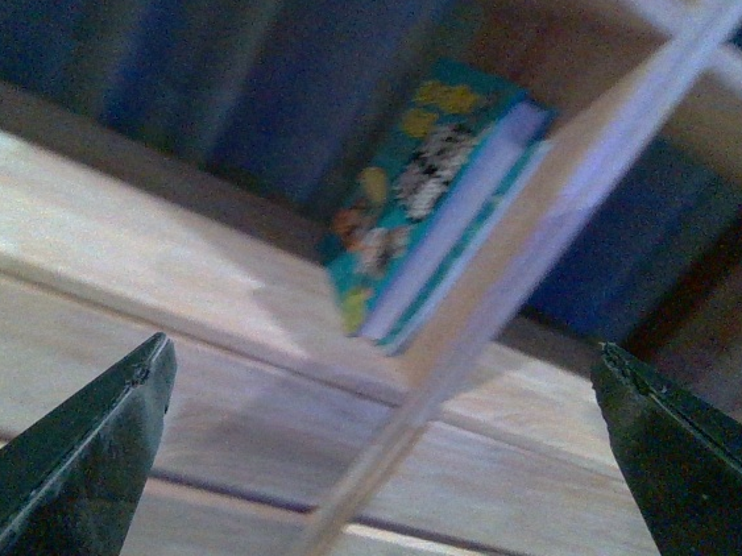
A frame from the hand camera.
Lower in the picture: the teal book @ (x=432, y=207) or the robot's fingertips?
The robot's fingertips
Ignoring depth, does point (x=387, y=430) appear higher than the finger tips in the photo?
No
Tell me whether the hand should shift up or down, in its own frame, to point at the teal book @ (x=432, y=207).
Down
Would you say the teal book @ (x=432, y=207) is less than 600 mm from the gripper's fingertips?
Yes
